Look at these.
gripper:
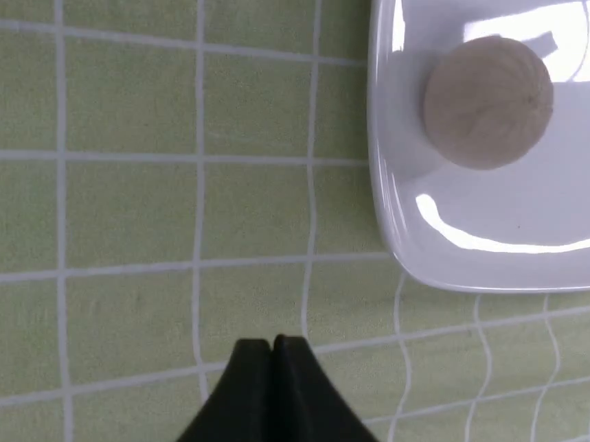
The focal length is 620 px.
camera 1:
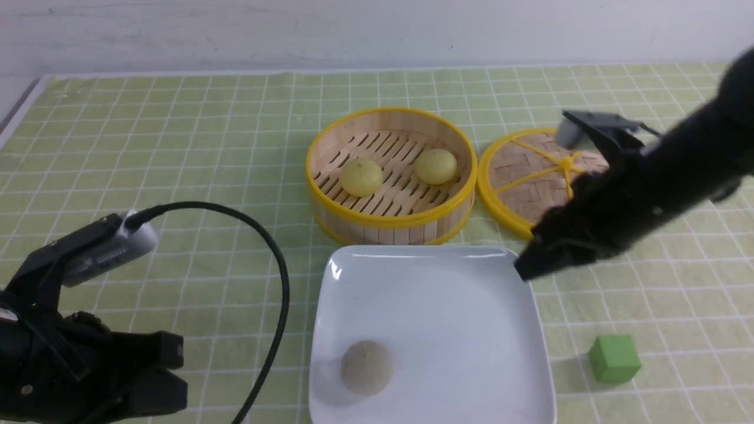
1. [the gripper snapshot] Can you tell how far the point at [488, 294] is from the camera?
30.4 cm
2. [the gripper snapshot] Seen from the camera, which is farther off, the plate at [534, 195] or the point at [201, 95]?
The plate at [534, 195]
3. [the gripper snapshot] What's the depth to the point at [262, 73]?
23.1 cm
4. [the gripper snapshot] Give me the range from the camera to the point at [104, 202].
20.7 cm
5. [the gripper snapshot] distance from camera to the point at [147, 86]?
21.0 cm
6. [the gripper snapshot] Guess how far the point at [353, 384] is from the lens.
27.1 cm
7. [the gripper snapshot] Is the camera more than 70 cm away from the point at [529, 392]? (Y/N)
N
